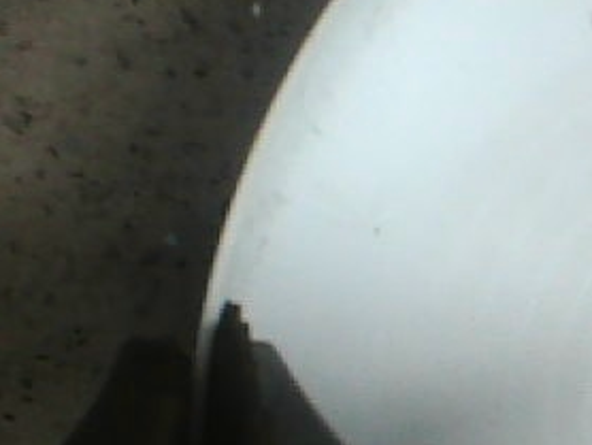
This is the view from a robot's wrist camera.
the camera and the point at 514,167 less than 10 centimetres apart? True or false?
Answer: False
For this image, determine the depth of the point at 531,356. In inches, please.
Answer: 7.0 inches
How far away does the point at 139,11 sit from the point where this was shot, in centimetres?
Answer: 15.9 centimetres
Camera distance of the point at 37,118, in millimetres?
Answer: 151 millimetres
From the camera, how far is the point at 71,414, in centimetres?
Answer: 15.2 centimetres
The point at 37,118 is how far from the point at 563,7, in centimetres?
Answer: 8.8 centimetres
